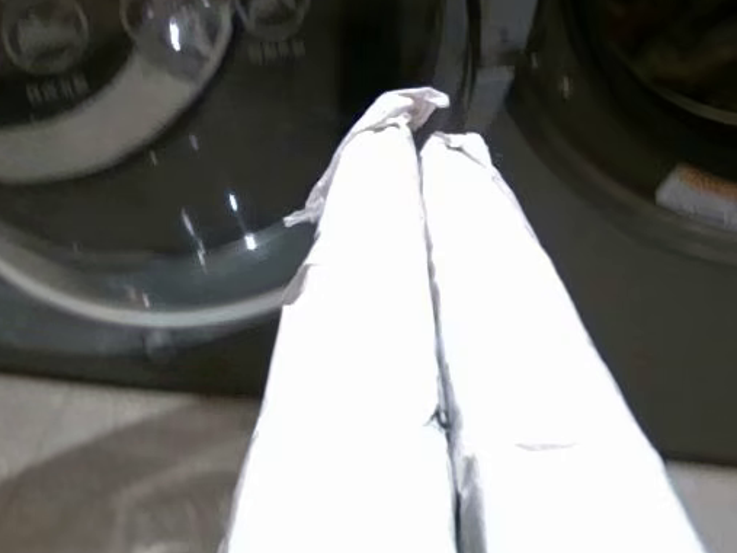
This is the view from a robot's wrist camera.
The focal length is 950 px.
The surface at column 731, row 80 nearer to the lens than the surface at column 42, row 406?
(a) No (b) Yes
(b)
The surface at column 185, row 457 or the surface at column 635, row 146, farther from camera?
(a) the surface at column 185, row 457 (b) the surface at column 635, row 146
(a)
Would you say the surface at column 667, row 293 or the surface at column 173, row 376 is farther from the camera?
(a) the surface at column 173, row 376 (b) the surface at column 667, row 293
(a)
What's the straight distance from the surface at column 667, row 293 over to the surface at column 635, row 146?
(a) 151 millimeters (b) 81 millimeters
(a)
